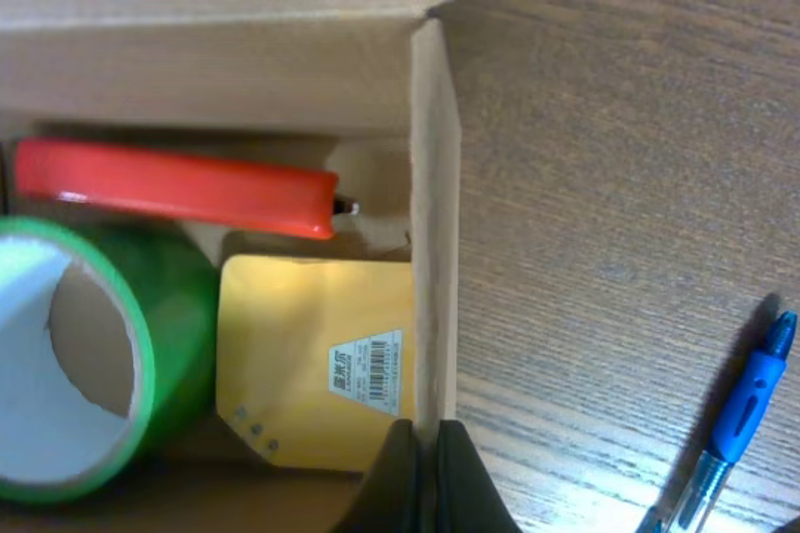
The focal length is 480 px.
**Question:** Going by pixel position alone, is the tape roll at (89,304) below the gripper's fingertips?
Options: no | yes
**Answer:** no

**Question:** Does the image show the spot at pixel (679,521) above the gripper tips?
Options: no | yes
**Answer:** no

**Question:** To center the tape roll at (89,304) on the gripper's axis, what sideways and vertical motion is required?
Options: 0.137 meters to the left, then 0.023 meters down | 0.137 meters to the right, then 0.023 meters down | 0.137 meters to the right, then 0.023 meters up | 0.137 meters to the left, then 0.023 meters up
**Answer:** 0.137 meters to the left, then 0.023 meters down

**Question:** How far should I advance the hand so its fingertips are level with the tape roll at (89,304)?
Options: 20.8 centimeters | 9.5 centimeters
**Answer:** 9.5 centimeters

